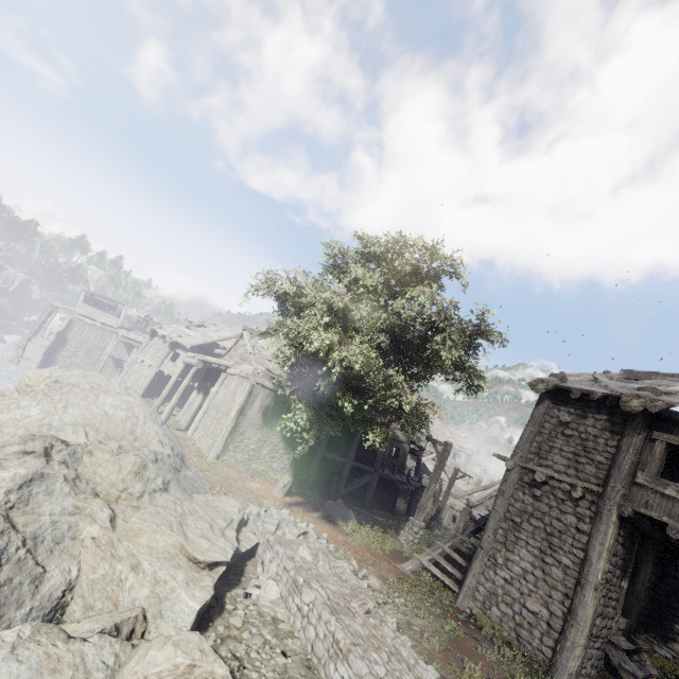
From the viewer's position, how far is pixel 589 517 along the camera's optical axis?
930 cm

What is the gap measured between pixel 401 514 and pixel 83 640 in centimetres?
2438

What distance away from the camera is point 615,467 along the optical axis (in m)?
9.39

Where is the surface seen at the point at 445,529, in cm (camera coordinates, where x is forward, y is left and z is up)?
(2838, -882, -1592)

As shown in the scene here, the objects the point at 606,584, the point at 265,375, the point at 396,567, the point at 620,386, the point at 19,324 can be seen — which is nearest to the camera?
the point at 606,584

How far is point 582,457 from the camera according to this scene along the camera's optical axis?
33.4ft

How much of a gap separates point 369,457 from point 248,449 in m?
9.51

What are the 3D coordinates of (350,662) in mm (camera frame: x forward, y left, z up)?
(5910, -194, -5624)

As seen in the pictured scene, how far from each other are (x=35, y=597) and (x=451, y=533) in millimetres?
26001

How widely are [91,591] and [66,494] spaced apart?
2.27 m

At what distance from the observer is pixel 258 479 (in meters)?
18.0

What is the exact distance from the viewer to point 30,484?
23.0 feet

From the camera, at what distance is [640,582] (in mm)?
10273

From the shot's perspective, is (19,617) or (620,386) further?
(620,386)

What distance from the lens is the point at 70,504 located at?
7.53 metres

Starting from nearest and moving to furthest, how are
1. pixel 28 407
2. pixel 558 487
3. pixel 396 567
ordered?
pixel 558 487, pixel 396 567, pixel 28 407

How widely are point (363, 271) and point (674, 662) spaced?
15.7 metres

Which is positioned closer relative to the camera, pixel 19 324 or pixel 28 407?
pixel 28 407

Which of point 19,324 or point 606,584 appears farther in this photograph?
point 19,324

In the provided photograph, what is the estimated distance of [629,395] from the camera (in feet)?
31.0

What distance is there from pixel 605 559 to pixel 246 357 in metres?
19.7

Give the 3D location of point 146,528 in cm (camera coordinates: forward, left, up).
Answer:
(715, 406, -399)

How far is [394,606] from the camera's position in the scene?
9.30 m
